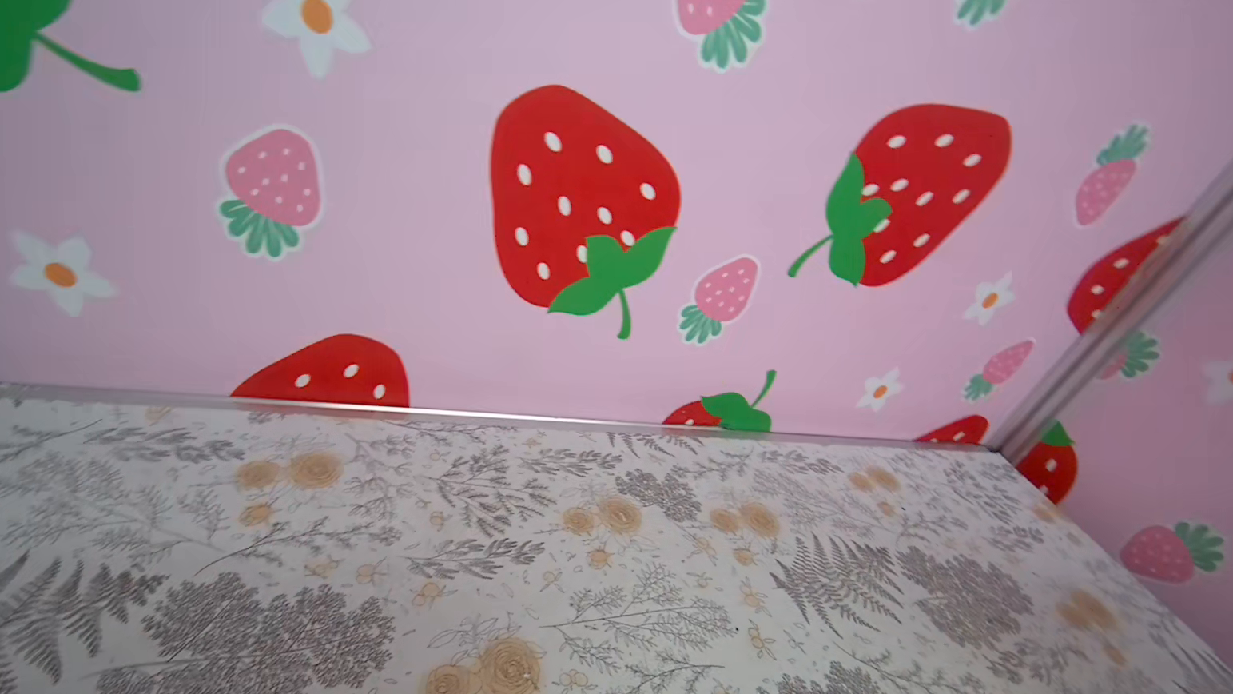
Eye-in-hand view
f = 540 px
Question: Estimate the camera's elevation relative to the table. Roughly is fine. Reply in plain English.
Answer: The camera is at 0.34 m.

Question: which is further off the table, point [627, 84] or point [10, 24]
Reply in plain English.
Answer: Point [627, 84] is higher.

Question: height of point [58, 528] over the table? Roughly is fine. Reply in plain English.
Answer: It's 0.00 m up.

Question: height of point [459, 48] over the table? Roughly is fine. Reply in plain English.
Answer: Its height is 0.28 m.

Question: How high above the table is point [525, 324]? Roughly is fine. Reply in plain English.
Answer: Its height is 0.08 m.

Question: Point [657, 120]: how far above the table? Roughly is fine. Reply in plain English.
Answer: Its height is 0.27 m.

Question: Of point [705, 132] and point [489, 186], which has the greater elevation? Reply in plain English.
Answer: It's point [705, 132].

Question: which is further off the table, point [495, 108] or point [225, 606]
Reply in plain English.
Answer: It's point [495, 108].

